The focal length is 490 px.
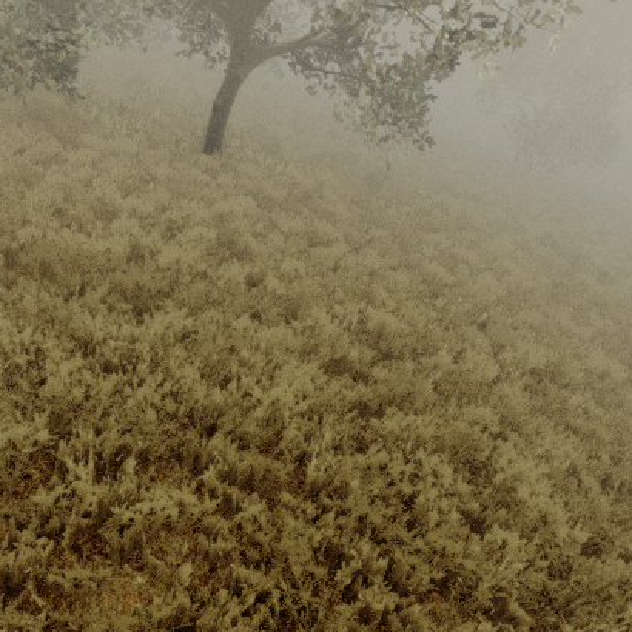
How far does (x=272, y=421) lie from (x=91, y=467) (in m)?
1.90

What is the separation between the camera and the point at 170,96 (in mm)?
16789

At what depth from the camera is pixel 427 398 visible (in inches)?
209

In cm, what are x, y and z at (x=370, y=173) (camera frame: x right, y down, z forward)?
(157, -415, 1533)

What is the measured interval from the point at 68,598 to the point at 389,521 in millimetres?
2427

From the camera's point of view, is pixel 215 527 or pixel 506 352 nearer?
pixel 215 527

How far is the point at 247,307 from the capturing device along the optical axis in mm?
6515

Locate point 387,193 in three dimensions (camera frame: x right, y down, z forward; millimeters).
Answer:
(2103, -3594, 15465)

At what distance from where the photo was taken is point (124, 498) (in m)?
3.37

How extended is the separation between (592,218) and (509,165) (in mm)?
12108

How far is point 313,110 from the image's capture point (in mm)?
26886

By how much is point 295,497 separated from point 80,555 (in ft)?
5.96

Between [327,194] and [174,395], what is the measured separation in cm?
902

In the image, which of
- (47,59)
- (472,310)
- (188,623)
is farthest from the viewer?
(47,59)

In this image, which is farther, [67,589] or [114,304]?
[114,304]

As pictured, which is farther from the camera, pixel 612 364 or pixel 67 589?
pixel 612 364

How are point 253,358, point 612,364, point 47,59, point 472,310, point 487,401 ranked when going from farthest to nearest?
point 47,59 → point 472,310 → point 612,364 → point 487,401 → point 253,358

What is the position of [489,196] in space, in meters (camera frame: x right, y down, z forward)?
(6.88, -4.65, 20.83)

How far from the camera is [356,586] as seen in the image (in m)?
3.48

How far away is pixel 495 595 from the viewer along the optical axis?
3780mm

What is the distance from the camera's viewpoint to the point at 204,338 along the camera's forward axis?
511 cm

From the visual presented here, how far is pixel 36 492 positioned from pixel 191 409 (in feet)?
5.54
